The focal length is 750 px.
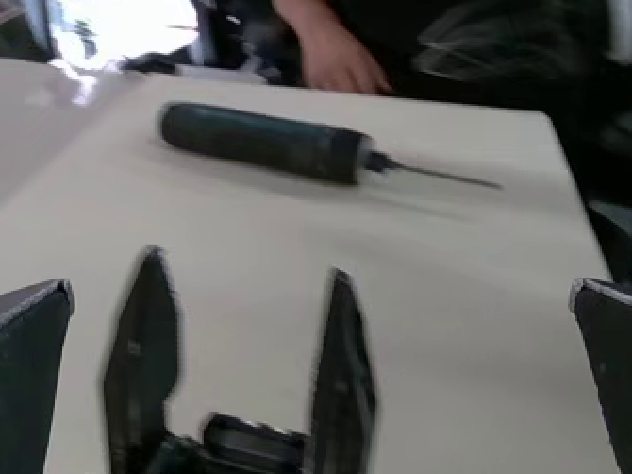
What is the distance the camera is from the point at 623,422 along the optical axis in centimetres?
9.1

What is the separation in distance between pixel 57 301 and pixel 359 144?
45.7 centimetres

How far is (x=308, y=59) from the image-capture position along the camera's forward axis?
3.123 ft

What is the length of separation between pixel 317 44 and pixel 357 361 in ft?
2.657

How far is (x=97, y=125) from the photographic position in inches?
24.70

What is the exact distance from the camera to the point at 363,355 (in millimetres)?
181

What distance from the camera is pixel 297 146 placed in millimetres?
548

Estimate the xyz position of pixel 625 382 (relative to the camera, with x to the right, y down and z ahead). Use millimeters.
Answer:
(37, 17, 91)

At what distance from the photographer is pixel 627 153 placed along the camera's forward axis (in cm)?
83.4

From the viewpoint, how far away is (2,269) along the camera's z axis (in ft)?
1.378

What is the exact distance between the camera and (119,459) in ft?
0.648

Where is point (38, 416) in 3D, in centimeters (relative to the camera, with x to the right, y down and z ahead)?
(-3.3, 2.1, 8.5)

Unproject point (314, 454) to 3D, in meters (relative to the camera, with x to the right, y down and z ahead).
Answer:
(-0.001, 0.054, 0.182)

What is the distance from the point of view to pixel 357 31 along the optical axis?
36.60 inches
